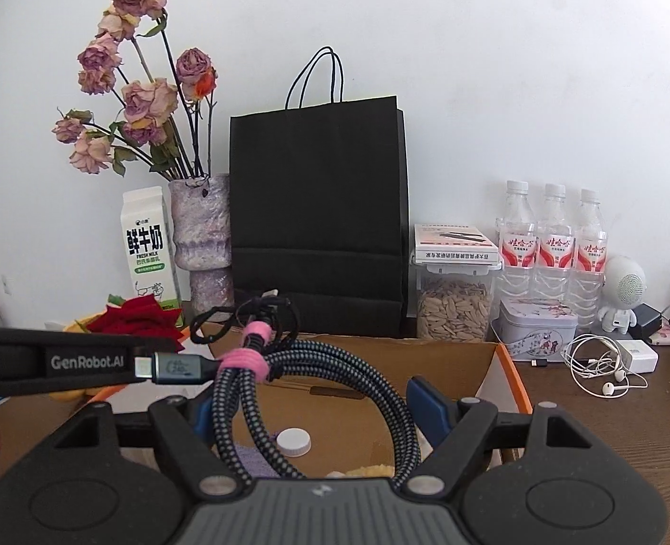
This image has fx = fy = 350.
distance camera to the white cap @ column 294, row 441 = 0.28 m
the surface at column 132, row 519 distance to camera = 0.04 m
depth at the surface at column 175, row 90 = 0.41 m
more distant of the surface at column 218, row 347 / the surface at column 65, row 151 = The surface at column 65, row 151
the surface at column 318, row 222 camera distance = 0.47 m
